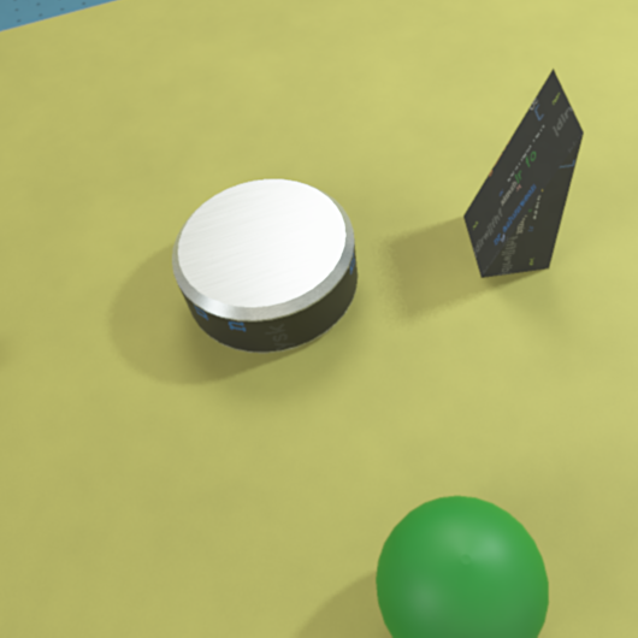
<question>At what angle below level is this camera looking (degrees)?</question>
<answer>55</answer>
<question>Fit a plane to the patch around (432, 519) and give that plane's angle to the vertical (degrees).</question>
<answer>53</answer>
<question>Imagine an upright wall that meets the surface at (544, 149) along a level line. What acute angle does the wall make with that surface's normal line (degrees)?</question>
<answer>68</answer>
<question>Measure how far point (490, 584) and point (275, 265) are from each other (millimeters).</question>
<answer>163</answer>
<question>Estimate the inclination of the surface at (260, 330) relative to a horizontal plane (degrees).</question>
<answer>90</answer>
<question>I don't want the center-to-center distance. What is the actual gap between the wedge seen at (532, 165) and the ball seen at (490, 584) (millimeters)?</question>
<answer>126</answer>
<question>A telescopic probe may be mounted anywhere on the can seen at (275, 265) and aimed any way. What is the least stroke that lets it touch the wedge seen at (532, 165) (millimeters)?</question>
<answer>59</answer>
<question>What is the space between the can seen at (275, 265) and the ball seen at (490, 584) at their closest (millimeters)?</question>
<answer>99</answer>
